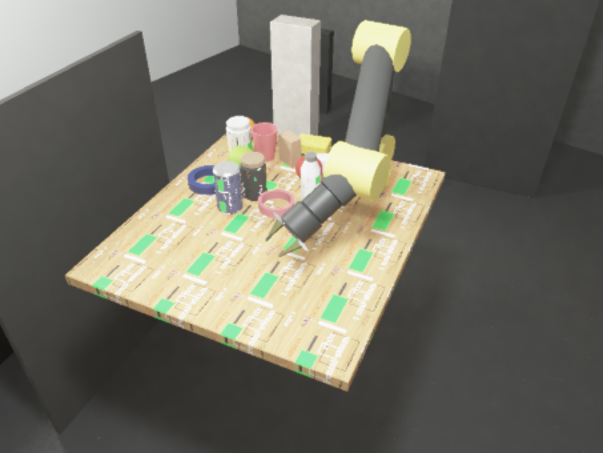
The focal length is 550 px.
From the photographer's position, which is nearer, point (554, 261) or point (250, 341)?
point (250, 341)

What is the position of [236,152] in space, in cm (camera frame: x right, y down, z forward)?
(-17.8, -20.2, 148.9)

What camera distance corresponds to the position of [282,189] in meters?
1.467

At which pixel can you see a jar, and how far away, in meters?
(238, 132), 1.548 meters

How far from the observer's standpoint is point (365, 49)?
4.144ft

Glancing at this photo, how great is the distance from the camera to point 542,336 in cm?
219.7

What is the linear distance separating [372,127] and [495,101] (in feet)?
5.994

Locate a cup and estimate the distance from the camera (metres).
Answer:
(265, 139), 1.521 metres

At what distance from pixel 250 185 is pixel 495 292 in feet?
4.751

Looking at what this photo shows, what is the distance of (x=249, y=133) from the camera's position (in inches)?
61.87

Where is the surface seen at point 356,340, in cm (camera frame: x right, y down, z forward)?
(10.6, 22.2, 106.6)

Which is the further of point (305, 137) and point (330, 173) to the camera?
point (305, 137)

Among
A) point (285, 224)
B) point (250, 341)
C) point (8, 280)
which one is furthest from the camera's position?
point (8, 280)

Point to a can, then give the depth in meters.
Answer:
[228, 187], 1.325 meters

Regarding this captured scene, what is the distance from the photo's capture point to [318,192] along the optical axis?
3.632 ft

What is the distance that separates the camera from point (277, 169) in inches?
60.80

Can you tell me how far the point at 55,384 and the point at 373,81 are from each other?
1.387 m

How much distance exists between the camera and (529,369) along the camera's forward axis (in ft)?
6.793

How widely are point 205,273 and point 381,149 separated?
539 millimetres

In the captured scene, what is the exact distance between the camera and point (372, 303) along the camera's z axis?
114.4 cm
